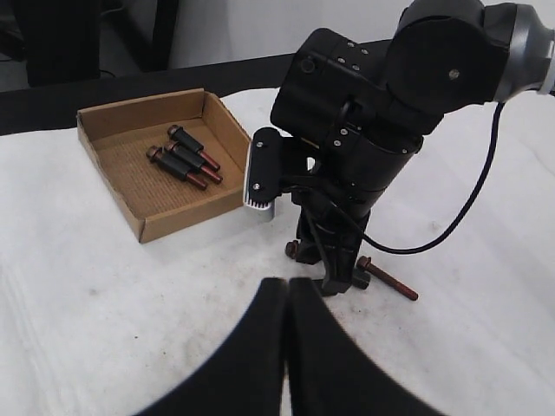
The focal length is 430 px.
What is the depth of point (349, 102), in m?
0.299
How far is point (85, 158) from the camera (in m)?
0.454
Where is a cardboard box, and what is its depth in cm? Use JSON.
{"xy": [186, 217], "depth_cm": 42.3}
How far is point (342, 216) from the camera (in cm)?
35.5
